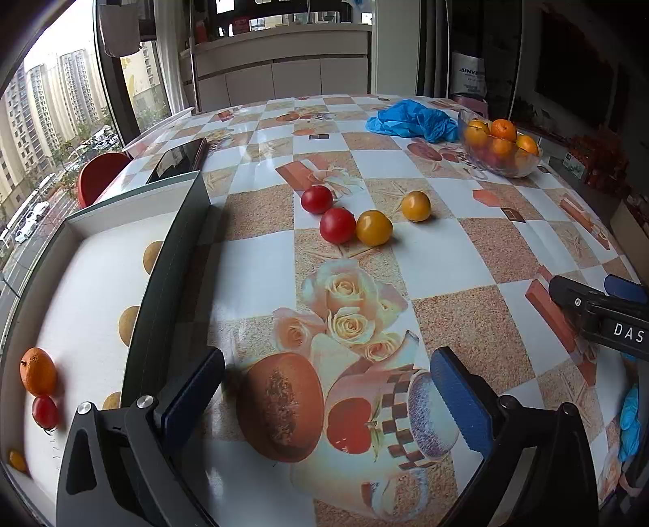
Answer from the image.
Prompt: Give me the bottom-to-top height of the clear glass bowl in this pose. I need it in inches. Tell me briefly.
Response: Its top is 1.7 inches up.

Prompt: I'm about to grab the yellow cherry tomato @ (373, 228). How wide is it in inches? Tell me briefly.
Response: I'd say 0.9 inches.

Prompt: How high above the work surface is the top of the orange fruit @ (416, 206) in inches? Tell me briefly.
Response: It reaches 0.8 inches.

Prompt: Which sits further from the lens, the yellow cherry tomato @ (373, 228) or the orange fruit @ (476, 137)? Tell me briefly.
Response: The orange fruit, by depth.

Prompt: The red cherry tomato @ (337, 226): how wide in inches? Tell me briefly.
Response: I'd say 0.9 inches.

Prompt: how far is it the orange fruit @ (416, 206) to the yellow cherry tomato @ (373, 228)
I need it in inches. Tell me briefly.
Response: Estimated: 1.7 inches.

